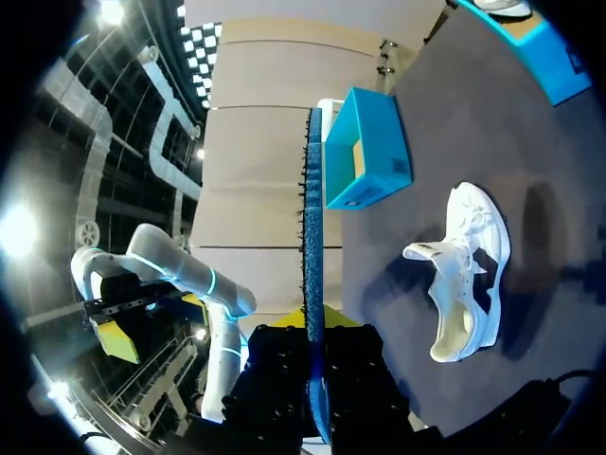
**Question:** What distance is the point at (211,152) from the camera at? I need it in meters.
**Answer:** 1.680 meters

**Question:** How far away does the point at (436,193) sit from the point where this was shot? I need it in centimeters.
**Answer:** 37.7 centimeters

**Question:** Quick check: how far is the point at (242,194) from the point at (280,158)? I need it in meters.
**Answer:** 0.506 meters

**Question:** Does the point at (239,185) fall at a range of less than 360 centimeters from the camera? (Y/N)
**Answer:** Y

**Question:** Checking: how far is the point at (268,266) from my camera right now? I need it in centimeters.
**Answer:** 174.5 centimeters

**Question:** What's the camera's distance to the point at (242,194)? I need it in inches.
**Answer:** 70.9 inches

